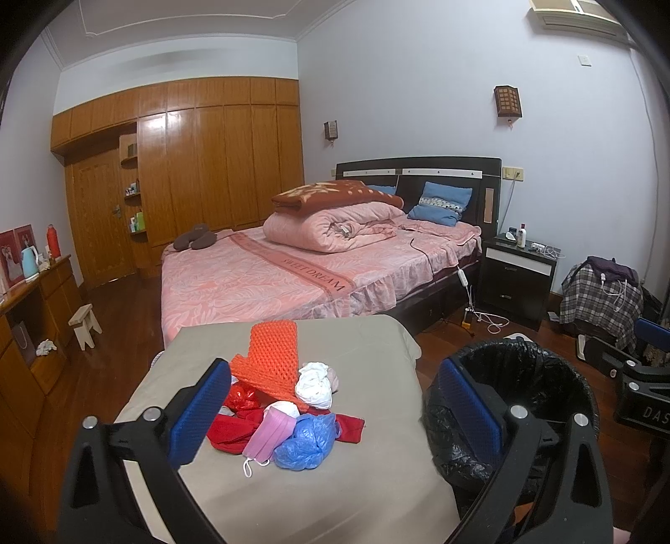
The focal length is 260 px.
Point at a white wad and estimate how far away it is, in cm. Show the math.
Location: (314, 383)
Opposite edges: (295, 386), (331, 386)
Span in pixels = 331 - 295 = 36 px
Physical span: about 5.4 cm
Distance from the camera = focal length * physical span / span in pixels = 260 * 5.4 / 36 = 39.0 cm
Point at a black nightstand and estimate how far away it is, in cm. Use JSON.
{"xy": [517, 275], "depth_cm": 125.6}
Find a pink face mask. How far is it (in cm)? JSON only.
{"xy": [268, 433], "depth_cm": 27.7}
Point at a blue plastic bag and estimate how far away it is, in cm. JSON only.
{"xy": [307, 437], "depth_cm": 28.7}
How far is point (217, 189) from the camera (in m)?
2.855
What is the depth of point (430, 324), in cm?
142.3
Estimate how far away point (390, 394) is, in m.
0.395
